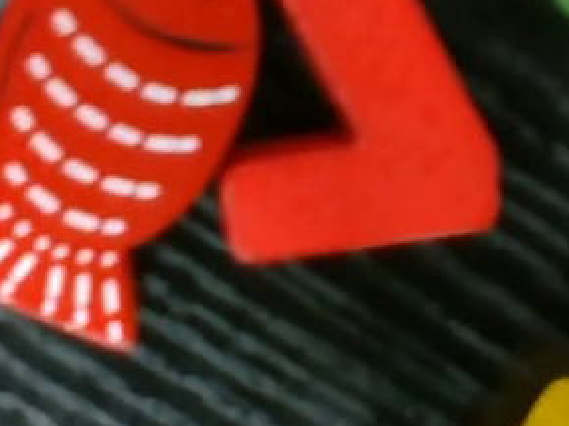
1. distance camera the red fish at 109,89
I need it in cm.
The depth is 10.9 centimeters.
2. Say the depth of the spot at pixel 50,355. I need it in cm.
Roughly 12.7 centimeters.
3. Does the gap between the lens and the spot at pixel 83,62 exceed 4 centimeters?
yes
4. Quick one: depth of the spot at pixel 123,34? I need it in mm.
Its depth is about 108 millimeters.
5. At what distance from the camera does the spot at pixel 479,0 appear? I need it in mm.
Approximately 124 millimeters.
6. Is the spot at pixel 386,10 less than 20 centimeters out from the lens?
yes
